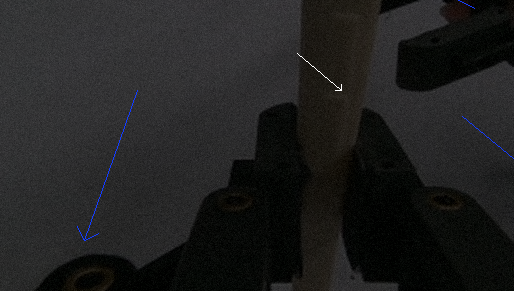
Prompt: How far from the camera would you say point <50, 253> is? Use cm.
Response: 18.7 centimetres.

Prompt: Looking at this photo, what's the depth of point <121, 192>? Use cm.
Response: 21.4 centimetres.

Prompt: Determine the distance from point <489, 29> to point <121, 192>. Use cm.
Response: 18.3 centimetres.

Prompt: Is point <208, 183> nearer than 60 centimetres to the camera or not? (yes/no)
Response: Yes.

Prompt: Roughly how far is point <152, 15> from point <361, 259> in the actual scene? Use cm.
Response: 26.0 centimetres.

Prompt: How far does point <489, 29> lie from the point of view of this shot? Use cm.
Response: 15.2 centimetres.

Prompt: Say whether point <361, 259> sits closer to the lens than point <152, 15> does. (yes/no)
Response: Yes.

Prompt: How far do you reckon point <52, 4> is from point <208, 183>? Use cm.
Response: 15.7 centimetres.

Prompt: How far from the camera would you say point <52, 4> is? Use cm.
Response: 27.3 centimetres.

